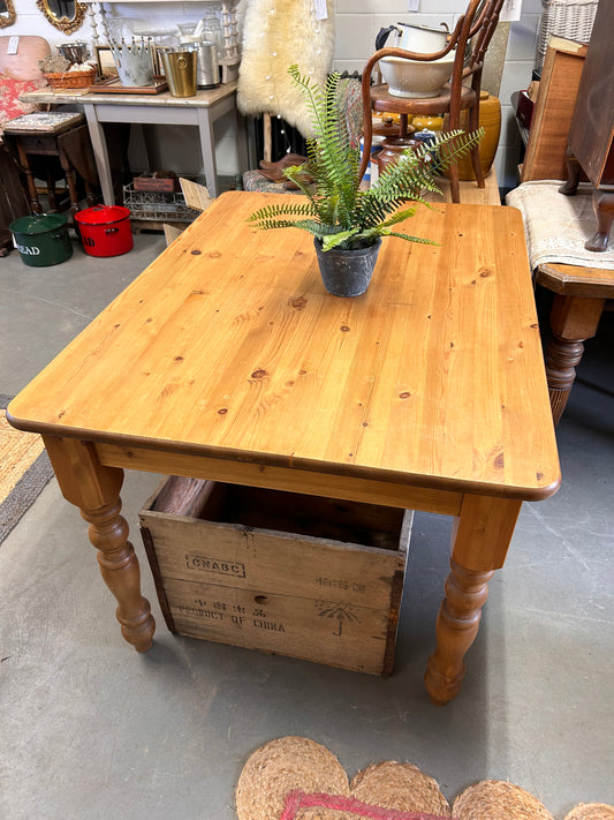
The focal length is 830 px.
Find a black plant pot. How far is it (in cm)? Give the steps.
Pixel: (347, 269)
Edge pixels: (320, 272), (374, 264)
Size in the image = √((374 − 320)² + (272 − 264)²) = 55 px
True size ≈ 13.1 cm
Depth = focal length × true size ÷ size in the image = 830 × 13.1 ÷ 55 = 197.7 cm
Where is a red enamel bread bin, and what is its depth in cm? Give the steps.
Pixel: (105, 230)
Edge pixels: (75, 216), (134, 242)
Size in the image = √((134 − 75)² + (242 − 216)²) = 64 px
True size ≈ 29.4 cm
Depth = focal length × true size ÷ size in the image = 830 × 29.4 ÷ 64 = 381.3 cm
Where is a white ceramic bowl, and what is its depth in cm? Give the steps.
Pixel: (416, 75)
Edge pixels: (383, 76), (450, 74)
Size in the image = √((450 − 383)² + (76 − 74)²) = 67 px
True size ≈ 23.1 cm
Depth = focal length × true size ÷ size in the image = 830 × 23.1 ÷ 67 = 286.2 cm
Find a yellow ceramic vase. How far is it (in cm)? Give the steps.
Pixel: (489, 135)
Edge pixels: (471, 179), (492, 97)
Size in the image = √((492 − 471)² + (179 − 97)²) = 85 px
True size ≈ 34.2 cm
Depth = focal length × true size ÷ size in the image = 830 × 34.2 ÷ 85 = 334.0 cm
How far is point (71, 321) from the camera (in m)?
3.322
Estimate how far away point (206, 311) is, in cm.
201.6
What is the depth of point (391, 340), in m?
1.916
